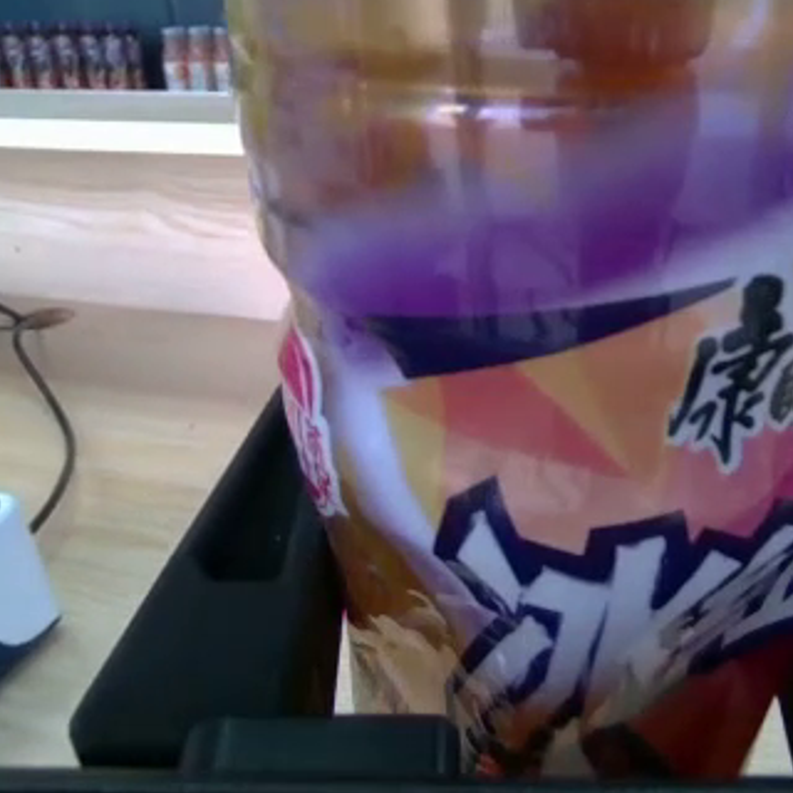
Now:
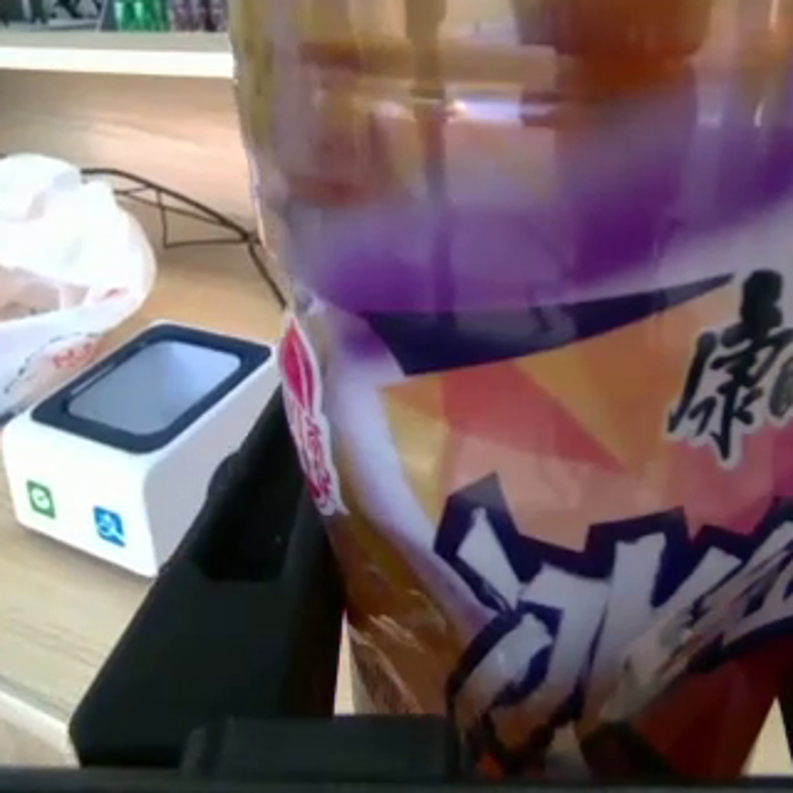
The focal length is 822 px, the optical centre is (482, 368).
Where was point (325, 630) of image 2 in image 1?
on the gripper
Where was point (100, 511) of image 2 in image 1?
out of view
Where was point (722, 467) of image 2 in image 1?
moved
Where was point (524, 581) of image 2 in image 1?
moved
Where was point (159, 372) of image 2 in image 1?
out of view
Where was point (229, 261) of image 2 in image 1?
out of view
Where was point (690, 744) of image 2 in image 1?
on the gripper
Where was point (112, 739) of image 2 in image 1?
on the gripper
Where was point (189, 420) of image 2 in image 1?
out of view
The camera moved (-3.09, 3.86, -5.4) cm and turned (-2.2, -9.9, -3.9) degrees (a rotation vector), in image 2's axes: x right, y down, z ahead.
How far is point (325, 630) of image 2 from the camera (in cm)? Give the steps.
Same point in image 1: it moves with the camera, so can't triangulate
Depth ≈ 8.6 cm
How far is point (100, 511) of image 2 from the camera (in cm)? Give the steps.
Same point in image 1: out of view, so can't triangulate
Depth ≈ 35.7 cm
